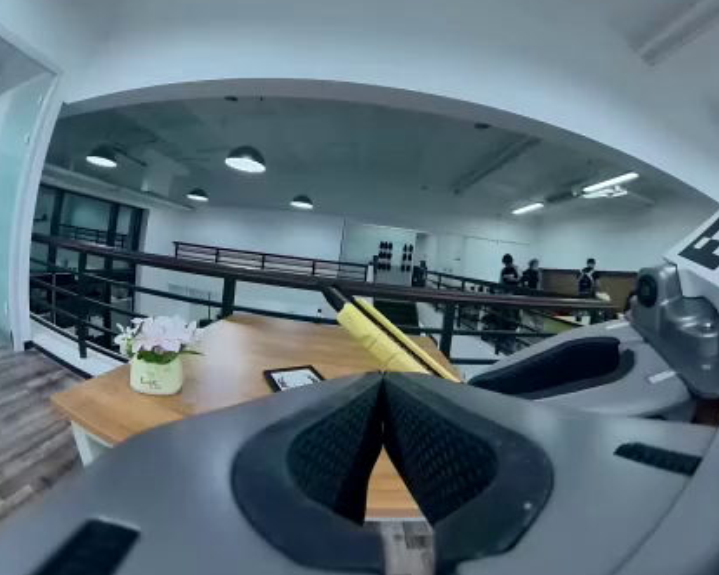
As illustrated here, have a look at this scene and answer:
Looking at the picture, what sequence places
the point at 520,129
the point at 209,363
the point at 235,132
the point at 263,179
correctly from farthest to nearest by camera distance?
the point at 263,179, the point at 235,132, the point at 520,129, the point at 209,363

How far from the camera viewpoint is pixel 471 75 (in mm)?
1226

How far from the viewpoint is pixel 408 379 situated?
0.103m

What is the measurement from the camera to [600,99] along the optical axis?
47.86 inches

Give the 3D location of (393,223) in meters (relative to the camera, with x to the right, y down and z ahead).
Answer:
(0.822, -1.565, 6.183)

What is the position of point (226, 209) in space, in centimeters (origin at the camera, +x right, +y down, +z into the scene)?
(-353.2, -197.8, 632.0)

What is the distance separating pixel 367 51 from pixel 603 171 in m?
5.289

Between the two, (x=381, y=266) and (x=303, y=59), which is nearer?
(x=303, y=59)

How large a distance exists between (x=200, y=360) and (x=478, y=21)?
2467mm

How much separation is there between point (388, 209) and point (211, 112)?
169.65 inches

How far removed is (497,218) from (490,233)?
47.1cm

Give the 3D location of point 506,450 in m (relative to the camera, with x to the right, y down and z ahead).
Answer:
(0.036, 0.043, 0.057)

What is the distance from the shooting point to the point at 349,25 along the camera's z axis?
3.898ft

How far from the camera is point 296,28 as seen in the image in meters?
1.198

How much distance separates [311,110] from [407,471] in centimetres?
458.4

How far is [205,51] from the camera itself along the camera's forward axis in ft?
4.013

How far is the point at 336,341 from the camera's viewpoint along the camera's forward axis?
1.127 meters

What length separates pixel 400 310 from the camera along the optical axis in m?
6.431

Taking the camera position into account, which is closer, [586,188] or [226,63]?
[226,63]

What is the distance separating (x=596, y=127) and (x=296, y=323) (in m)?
2.435

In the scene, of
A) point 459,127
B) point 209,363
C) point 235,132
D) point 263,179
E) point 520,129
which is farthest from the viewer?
point 263,179

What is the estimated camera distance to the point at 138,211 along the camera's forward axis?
5.690 metres

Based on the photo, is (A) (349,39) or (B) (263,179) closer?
(A) (349,39)
